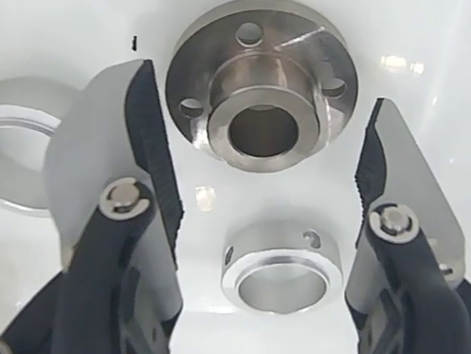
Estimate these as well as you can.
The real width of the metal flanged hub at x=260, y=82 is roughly 54 mm.
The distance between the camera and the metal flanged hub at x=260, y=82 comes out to 115 mm.
